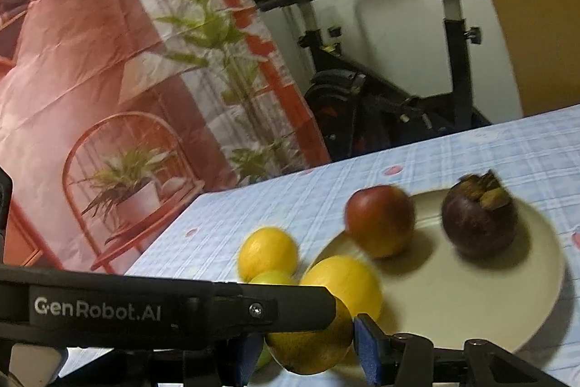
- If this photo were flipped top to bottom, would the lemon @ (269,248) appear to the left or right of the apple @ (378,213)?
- Left.
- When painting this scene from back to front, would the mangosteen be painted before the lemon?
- No.
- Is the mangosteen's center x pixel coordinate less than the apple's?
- No.
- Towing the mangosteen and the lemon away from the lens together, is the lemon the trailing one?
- No.
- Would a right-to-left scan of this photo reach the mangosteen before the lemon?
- Yes.
